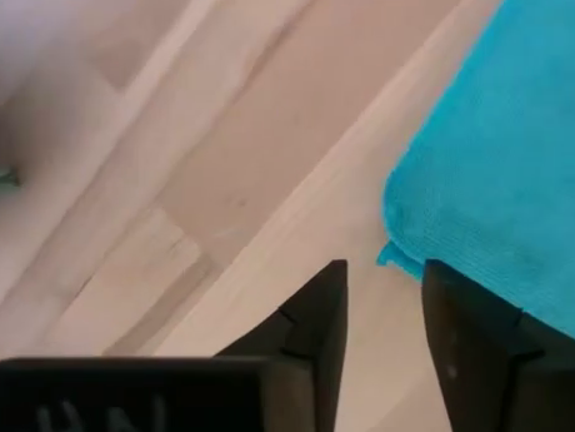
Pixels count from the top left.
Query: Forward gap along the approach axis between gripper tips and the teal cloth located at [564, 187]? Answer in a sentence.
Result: Looking down the gripper's axis, the fingertips are behind the teal cloth located at [564, 187] by 0.055 m.
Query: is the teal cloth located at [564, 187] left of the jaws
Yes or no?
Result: no
